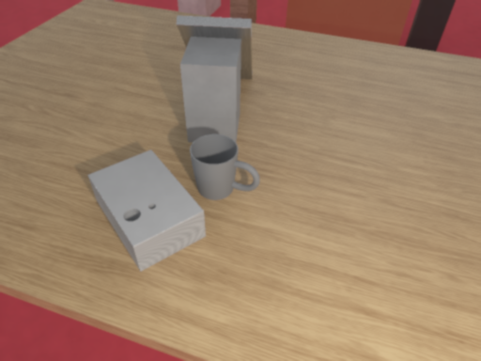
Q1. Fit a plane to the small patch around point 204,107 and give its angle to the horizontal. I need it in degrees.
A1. about 90 degrees

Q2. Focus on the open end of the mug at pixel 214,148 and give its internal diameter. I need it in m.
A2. about 0.068 m

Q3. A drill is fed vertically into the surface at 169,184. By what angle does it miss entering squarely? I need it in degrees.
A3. about 0 degrees

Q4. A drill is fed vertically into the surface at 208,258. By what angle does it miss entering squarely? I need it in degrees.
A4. about 0 degrees

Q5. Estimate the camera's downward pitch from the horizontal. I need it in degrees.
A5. about 44 degrees

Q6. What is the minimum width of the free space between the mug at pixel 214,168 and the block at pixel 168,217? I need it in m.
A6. about 0.032 m

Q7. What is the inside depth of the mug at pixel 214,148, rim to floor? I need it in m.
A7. about 0.077 m

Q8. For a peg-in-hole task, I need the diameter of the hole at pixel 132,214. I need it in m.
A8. about 0.023 m

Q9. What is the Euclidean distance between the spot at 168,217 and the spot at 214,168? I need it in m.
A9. about 0.098 m

